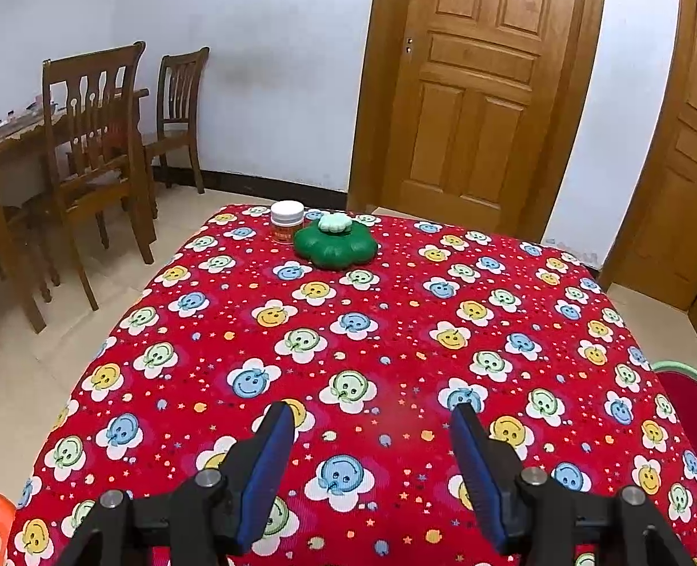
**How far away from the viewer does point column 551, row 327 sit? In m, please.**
It's roughly 0.32 metres from the lens.

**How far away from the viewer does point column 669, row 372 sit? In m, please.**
It's roughly 0.32 metres from the lens.

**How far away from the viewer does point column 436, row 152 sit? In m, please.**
It's roughly 1.68 metres from the lens.

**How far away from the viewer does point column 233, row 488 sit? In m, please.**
It's roughly 0.07 metres from the lens.

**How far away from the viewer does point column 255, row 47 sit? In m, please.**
It's roughly 1.50 metres from the lens.

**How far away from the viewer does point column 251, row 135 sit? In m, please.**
It's roughly 1.79 metres from the lens.

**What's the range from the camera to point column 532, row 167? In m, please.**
The camera is 1.49 metres from point column 532, row 167.

